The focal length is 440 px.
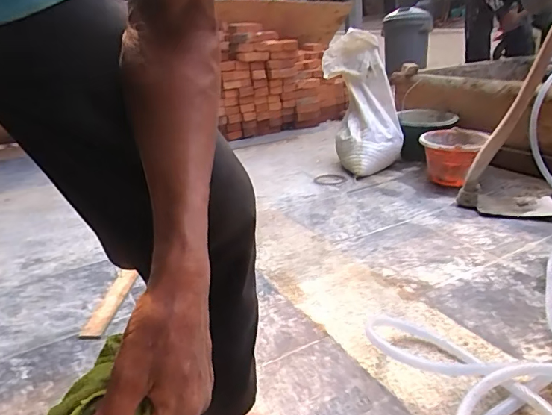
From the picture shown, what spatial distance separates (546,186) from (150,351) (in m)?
1.595

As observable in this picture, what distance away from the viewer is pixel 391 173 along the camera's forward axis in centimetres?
175.6

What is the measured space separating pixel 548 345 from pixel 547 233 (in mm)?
479

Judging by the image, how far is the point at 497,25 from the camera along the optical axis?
244.3 cm

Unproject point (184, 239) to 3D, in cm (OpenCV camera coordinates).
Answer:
(-6.4, 2.2, 31.2)

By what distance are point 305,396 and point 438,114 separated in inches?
59.36

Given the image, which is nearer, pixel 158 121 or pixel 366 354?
pixel 158 121

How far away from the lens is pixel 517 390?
27.06 inches

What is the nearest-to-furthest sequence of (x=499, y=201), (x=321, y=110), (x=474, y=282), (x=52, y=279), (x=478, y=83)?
(x=474, y=282) → (x=52, y=279) → (x=499, y=201) → (x=478, y=83) → (x=321, y=110)

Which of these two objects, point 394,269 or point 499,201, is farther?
point 499,201

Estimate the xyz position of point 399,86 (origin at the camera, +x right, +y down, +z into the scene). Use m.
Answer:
(0.558, -0.548, 2.009)

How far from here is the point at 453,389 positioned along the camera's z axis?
729 millimetres

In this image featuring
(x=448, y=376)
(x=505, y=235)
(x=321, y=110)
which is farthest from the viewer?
(x=321, y=110)

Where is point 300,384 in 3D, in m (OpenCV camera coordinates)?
(0.042, 0.306, 0.767)

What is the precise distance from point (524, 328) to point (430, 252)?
11.92 inches

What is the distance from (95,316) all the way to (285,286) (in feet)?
1.409

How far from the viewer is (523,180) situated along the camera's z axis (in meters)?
1.635

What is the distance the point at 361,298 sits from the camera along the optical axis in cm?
99.0

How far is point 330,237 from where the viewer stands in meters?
1.297

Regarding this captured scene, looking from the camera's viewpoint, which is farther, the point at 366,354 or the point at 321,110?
the point at 321,110

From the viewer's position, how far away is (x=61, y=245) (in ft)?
4.205

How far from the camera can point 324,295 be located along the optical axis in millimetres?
1057

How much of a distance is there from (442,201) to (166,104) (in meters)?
1.308
